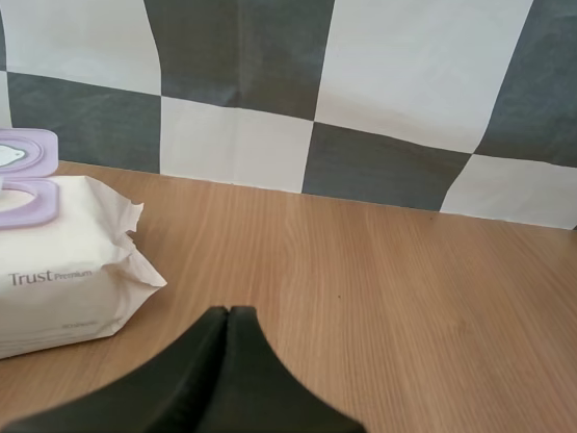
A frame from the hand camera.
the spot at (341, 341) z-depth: 29.2 centimetres
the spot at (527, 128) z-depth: 37.6 centimetres
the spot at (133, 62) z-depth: 37.6 centimetres
